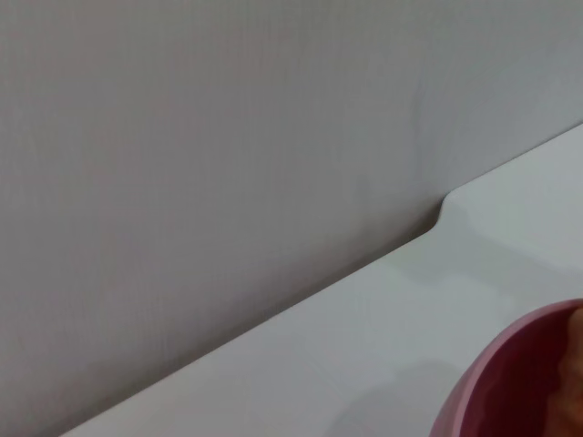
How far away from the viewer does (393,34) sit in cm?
30.7

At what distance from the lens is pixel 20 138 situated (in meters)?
0.212

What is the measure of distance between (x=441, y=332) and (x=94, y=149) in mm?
239

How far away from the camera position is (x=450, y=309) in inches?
14.55

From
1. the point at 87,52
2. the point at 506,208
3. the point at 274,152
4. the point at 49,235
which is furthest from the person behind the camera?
the point at 506,208

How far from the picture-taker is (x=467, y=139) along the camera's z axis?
0.432 metres

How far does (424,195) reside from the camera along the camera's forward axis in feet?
1.441

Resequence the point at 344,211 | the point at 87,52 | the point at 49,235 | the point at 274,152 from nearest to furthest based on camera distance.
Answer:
the point at 87,52 < the point at 49,235 < the point at 274,152 < the point at 344,211

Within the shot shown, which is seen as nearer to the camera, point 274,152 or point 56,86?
point 56,86

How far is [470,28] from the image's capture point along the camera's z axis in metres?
0.349

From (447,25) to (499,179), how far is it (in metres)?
0.189

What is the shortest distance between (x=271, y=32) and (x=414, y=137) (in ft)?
0.533

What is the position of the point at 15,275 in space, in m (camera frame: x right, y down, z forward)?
(-0.118, 0.024, 0.246)

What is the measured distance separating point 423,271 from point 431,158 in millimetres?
85

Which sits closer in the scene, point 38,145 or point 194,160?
point 38,145

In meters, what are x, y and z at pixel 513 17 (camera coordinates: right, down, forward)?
(0.151, -0.135, 0.372)

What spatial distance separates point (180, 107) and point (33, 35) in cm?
6.9

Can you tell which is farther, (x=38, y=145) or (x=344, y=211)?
(x=344, y=211)

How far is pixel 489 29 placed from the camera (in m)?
0.363

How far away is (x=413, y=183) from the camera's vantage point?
16.48 inches

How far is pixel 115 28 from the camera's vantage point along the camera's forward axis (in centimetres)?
20.9

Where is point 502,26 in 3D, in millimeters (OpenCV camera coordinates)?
(143, -129, 370)

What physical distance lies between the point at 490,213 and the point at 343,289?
15.1 centimetres
